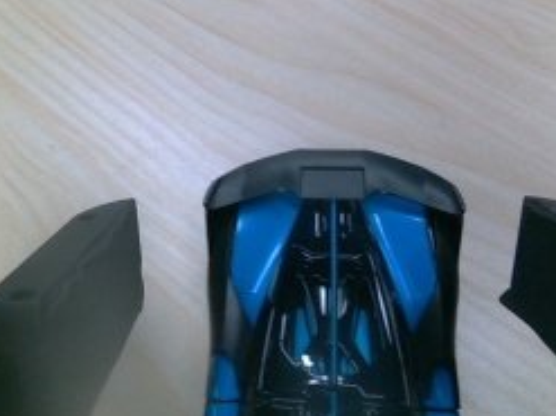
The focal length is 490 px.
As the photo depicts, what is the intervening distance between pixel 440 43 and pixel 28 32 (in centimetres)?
16.4

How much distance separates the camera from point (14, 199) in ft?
0.56

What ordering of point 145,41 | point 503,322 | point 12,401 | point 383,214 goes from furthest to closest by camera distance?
point 145,41 > point 503,322 > point 383,214 > point 12,401

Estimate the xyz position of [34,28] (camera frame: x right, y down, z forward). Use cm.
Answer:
(-9.9, -7.3, 19.7)

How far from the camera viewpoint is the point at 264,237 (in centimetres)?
11.9

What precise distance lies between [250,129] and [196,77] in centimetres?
3.1

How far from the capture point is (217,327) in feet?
0.41

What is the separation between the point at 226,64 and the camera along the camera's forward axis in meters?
0.19

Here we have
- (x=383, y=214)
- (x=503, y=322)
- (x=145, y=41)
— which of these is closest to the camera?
(x=383, y=214)

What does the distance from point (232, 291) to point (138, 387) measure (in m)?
0.05

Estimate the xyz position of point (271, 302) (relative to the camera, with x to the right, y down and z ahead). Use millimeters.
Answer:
(-2, 22, 117)

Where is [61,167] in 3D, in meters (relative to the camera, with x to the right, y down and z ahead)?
(-0.077, -0.014, 0.174)

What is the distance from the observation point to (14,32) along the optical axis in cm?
19.7

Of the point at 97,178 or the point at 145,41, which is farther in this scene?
the point at 145,41

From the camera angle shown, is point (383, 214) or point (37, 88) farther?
point (37, 88)

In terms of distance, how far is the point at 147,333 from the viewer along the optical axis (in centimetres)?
15.2

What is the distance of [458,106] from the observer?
0.17 meters

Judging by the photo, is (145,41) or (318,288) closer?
(318,288)

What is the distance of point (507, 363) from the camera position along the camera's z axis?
0.470 feet

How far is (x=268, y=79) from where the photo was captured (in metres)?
0.18

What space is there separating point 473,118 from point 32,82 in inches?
6.52

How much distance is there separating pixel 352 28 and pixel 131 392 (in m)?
0.15

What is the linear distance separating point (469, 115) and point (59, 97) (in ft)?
0.50
